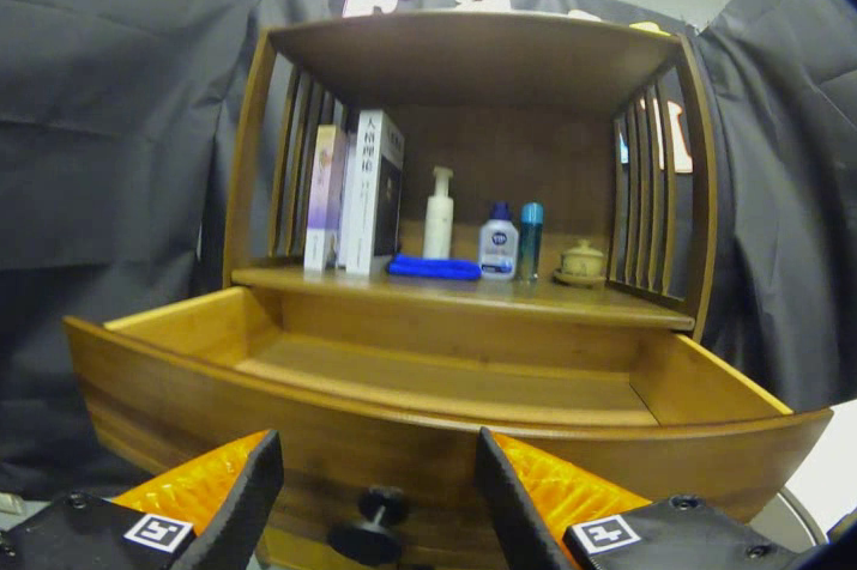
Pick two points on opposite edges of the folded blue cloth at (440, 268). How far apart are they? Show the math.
True size ≈ 13.3 cm
Opposite edges: (389, 264), (481, 272)
Size in pixels = √((481 − 389)² + (272 − 264)²) = 92 px
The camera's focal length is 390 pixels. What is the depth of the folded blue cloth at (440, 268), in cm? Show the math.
Depth = focal length × true size ÷ size in pixels = 390 × 13.3 ÷ 92 = 56.4 cm
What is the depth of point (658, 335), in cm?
37.1
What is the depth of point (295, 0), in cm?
100.5
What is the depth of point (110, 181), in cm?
73.7
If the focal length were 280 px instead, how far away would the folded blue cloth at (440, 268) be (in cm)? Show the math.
Depth = focal length × true size ÷ size in pixels = 280 × 13.3 ÷ 92 = 40.5 cm
